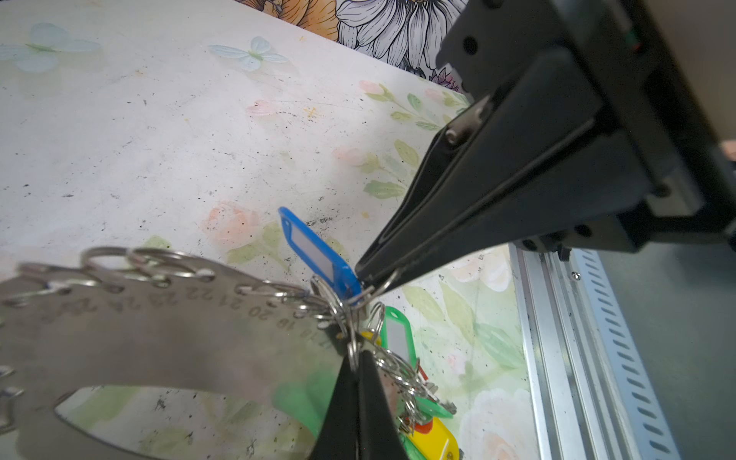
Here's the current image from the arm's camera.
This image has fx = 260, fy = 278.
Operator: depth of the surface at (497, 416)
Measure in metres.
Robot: 0.194 m
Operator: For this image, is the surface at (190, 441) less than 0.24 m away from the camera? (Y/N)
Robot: Y
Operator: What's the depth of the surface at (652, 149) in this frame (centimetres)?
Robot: 6.8 cm
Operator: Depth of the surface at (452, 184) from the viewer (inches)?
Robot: 2.9 in
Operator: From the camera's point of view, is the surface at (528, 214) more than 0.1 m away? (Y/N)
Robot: N
